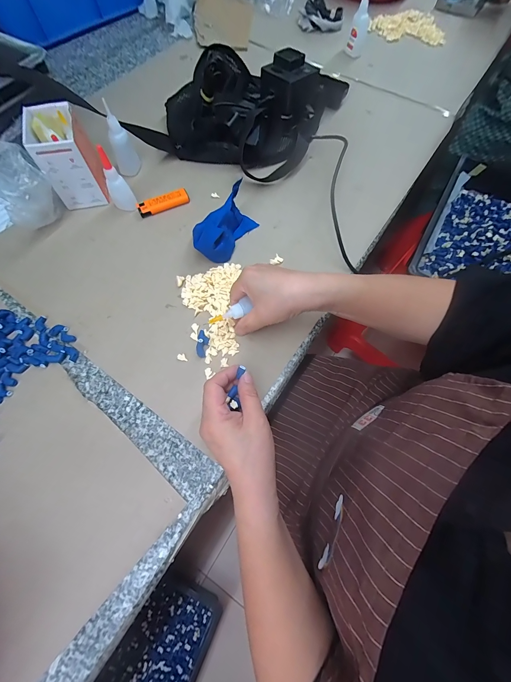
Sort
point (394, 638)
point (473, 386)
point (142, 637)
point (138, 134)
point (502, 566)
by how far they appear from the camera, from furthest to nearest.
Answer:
point (142, 637) → point (138, 134) → point (473, 386) → point (394, 638) → point (502, 566)

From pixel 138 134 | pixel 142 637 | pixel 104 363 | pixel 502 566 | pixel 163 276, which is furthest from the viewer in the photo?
pixel 142 637

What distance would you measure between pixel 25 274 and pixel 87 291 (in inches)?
3.88

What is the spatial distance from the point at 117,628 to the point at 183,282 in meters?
0.369

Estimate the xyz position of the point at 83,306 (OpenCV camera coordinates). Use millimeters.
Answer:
(-236, -48, 382)

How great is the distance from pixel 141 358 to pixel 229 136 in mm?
393

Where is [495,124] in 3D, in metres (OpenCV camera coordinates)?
(0.630, -0.569, 0.732)

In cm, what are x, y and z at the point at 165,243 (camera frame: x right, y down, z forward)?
(-13.8, -14.9, 42.7)

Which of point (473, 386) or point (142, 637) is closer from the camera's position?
point (473, 386)

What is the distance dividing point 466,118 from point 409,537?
1079mm

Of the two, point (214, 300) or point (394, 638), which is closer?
point (394, 638)

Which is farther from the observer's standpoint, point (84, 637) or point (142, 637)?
point (142, 637)

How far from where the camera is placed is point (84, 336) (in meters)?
0.362

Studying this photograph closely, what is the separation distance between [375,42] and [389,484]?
0.918 meters

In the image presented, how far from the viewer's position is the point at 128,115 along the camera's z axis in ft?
1.789

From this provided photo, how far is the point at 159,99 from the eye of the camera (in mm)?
549

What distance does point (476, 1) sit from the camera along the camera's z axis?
682mm

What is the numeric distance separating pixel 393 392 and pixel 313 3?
89.9cm

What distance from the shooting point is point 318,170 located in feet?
1.522

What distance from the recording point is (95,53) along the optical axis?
0.639 m

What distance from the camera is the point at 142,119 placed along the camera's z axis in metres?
0.536

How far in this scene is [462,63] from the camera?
1.988ft

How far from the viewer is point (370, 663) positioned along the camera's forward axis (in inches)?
6.56
